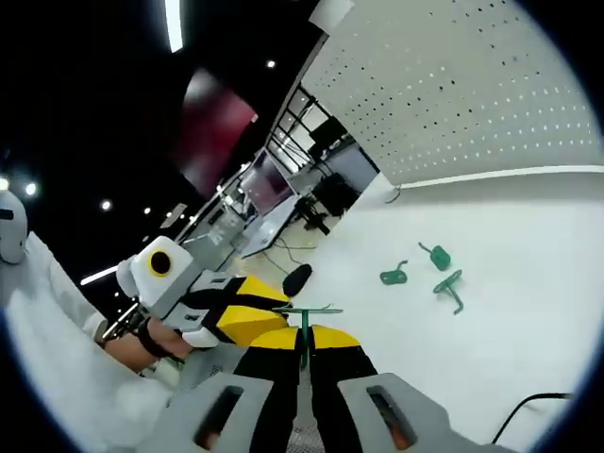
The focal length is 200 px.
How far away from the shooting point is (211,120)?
0.598 m

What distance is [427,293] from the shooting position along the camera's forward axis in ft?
0.711

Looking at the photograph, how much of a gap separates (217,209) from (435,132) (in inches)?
248.13

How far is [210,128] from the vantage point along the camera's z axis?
630 millimetres

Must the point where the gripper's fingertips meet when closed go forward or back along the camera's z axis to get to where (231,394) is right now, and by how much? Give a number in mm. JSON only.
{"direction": "back", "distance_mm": 81}

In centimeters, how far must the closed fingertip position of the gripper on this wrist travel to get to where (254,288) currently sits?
5.3

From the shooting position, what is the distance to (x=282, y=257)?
348.2 centimetres

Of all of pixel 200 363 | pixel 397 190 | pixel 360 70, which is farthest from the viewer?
pixel 397 190

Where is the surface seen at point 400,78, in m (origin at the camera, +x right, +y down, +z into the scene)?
(0.160, -0.259, 0.231)

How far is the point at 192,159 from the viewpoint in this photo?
81.2 centimetres

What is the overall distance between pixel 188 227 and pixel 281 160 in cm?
367.5

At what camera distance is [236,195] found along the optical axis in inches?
227.07

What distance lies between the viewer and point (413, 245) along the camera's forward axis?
0.991ft

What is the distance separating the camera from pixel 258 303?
13.5cm

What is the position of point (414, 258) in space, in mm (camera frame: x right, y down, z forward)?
(173, 39, 280)

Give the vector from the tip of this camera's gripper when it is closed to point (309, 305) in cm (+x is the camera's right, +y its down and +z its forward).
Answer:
(-0.3, 9.9, 27.9)

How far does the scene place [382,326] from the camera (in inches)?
9.28

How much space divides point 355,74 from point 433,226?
0.318m

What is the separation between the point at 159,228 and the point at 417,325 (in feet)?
19.067

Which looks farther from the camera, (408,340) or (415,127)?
(415,127)

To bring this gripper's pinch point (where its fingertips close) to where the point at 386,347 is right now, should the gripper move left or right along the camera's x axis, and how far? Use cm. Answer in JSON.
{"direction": "right", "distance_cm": 9.0}

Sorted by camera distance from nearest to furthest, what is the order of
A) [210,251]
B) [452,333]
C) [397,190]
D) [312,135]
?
[452,333]
[397,190]
[312,135]
[210,251]

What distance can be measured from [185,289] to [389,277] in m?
0.265

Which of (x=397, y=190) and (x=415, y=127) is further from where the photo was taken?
(x=397, y=190)

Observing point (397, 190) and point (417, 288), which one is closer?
point (417, 288)

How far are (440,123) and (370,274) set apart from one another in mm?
303

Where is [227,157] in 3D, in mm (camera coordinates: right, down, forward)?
(-301, -297, 699)
